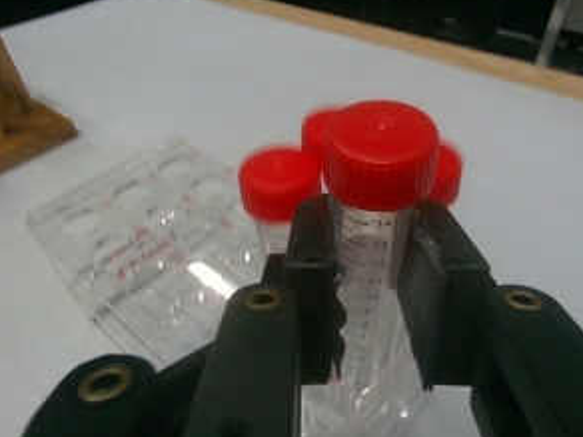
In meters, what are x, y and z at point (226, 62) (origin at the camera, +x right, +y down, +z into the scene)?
(-0.067, -0.163, 0.455)

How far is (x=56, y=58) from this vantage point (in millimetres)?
481

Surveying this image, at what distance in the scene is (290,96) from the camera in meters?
0.394

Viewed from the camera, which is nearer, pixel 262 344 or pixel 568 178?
pixel 262 344

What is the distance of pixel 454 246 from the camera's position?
0.248 feet

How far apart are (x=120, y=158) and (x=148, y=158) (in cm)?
14.3

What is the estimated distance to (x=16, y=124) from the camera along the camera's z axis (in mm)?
352

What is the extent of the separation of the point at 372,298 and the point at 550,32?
174.3 cm

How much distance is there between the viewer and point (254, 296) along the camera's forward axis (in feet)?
0.235

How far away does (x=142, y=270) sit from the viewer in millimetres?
165

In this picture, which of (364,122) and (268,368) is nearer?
(268,368)

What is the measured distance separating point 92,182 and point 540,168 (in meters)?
0.287

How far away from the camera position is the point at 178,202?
0.628 ft

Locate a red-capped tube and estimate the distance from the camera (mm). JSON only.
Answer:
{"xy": [380, 218], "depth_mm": 79}

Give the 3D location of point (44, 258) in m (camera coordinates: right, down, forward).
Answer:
(-0.145, 0.023, 0.268)

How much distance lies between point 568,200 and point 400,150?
0.261 metres

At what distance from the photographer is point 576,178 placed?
0.290 metres

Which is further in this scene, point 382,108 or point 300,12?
point 300,12
